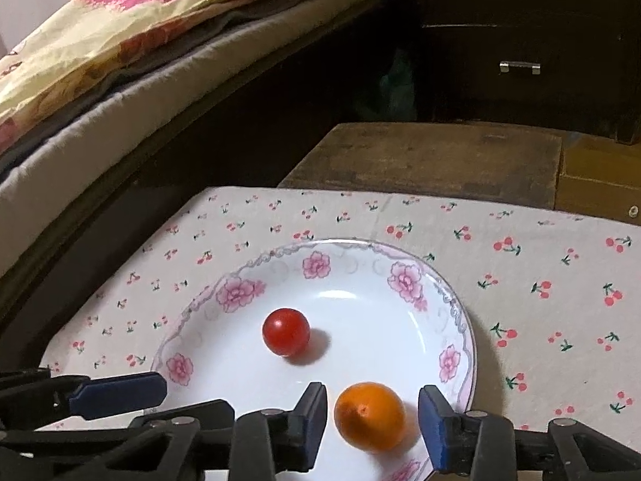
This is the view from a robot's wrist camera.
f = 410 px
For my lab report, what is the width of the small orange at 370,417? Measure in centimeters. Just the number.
3.2
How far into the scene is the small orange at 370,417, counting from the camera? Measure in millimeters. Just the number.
173
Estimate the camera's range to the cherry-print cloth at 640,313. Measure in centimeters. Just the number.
20.9
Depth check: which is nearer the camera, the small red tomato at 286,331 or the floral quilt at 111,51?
small red tomato
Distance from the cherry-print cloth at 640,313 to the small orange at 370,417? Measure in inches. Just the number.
6.9
